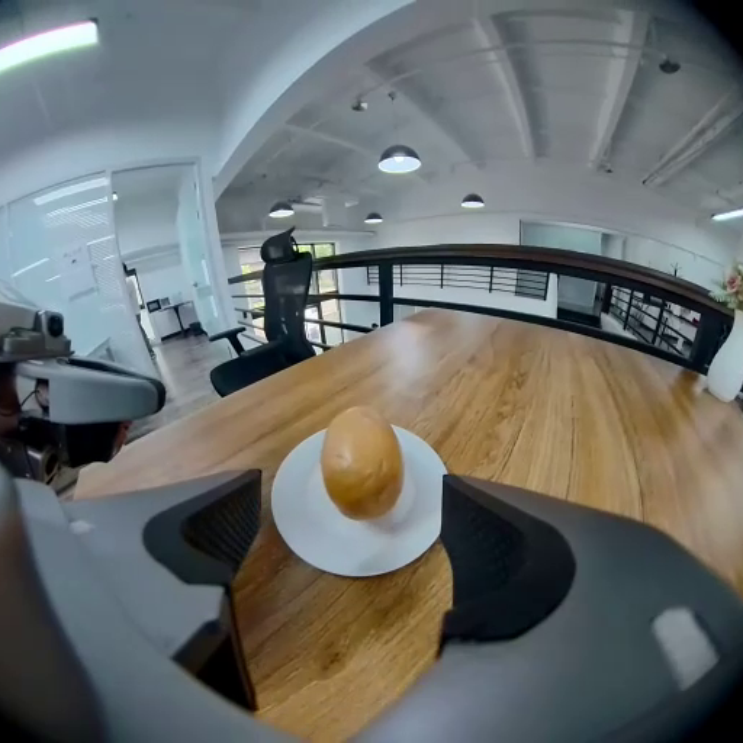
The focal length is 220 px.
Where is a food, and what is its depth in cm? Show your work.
Location: (362, 454)
Edges: (321, 462), (402, 462)
Apparent size = 402 − 321 = 81 px
True size ≈ 5.4 cm
Depth = focal length × true size / apparent size = 220 × 5.4 / 81 = 14.7 cm
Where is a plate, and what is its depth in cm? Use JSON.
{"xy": [341, 546], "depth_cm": 13.1}
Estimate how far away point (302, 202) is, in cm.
468.7
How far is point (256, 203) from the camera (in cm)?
441.5
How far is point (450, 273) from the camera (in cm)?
561.3
